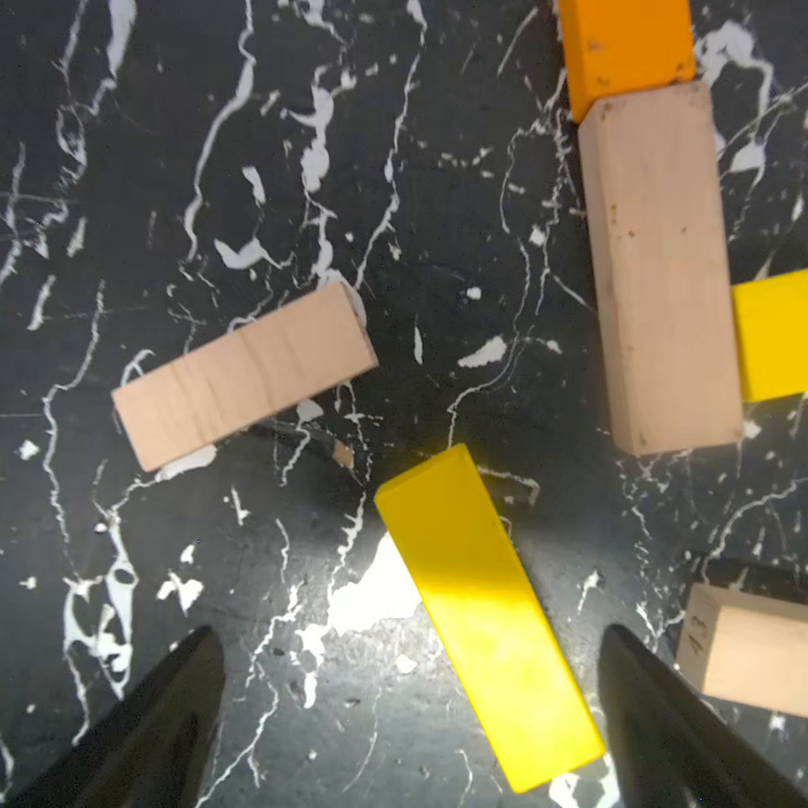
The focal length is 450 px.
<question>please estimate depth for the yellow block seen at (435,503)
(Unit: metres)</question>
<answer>About 0.121 m</answer>
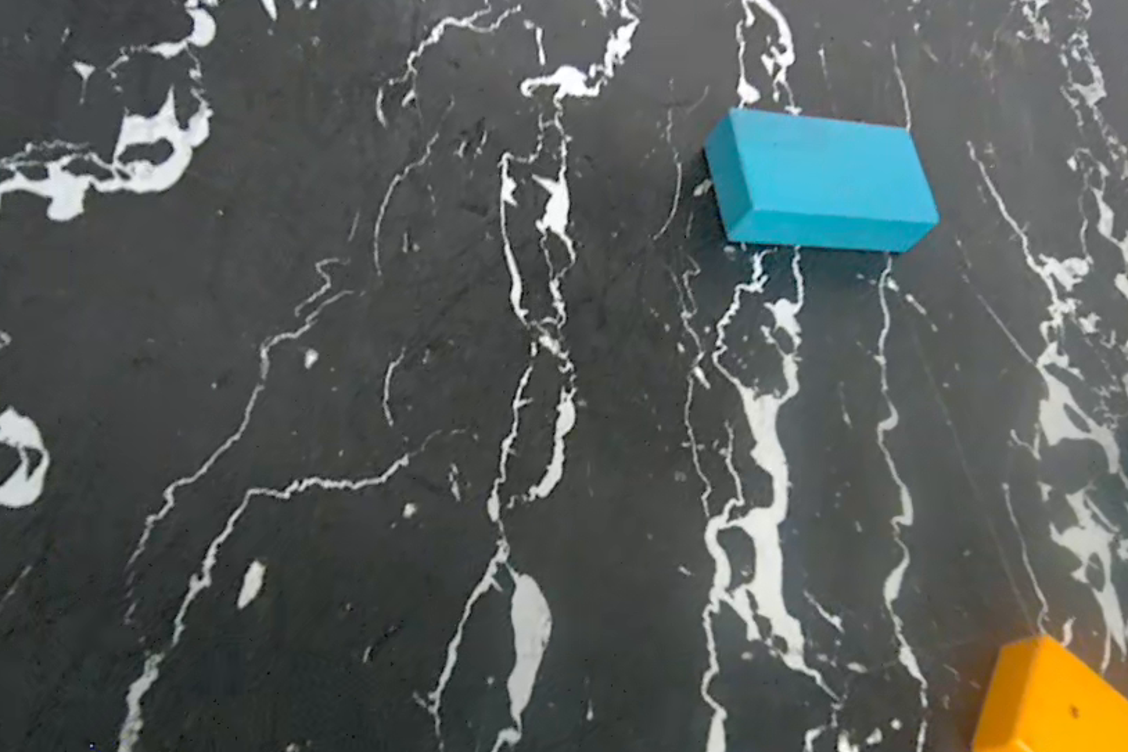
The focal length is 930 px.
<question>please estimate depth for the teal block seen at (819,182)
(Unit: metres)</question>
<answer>About 0.238 m</answer>
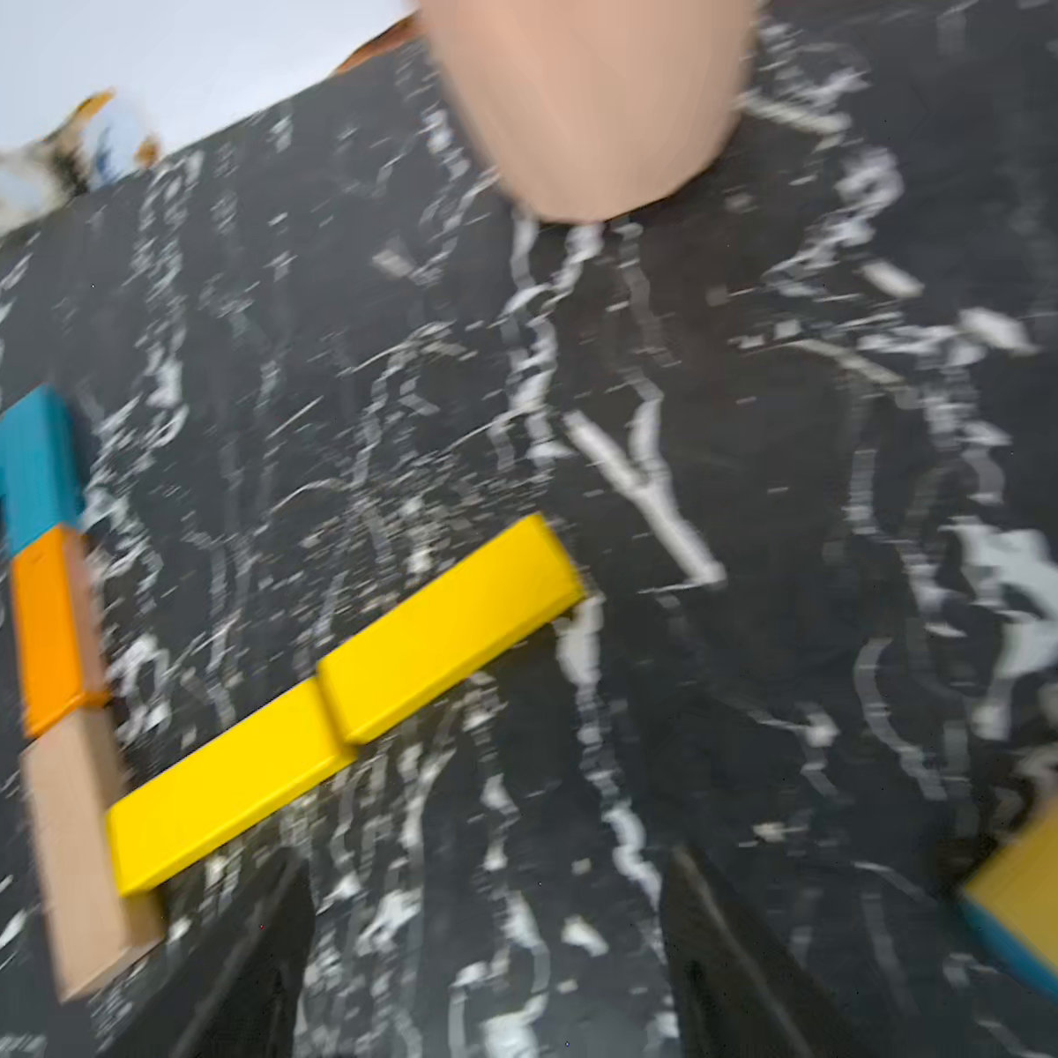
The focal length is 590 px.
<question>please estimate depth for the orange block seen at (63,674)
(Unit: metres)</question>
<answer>About 0.245 m</answer>
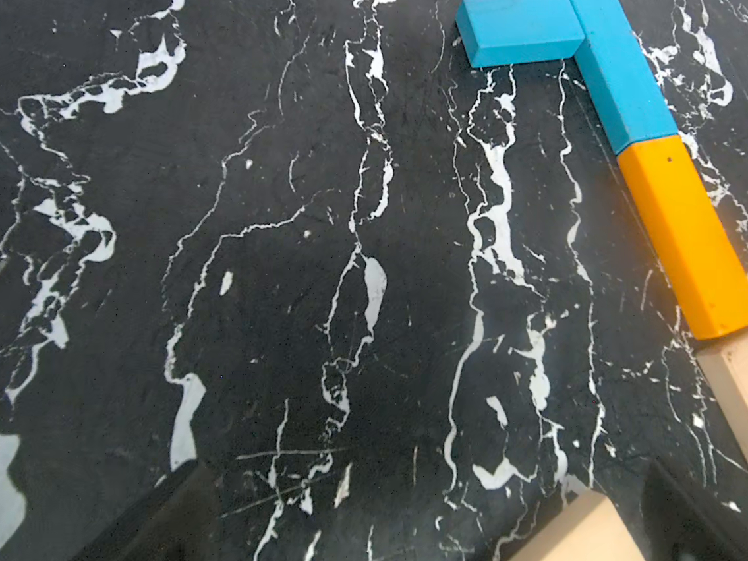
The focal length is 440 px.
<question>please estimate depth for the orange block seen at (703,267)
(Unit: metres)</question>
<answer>About 0.191 m</answer>
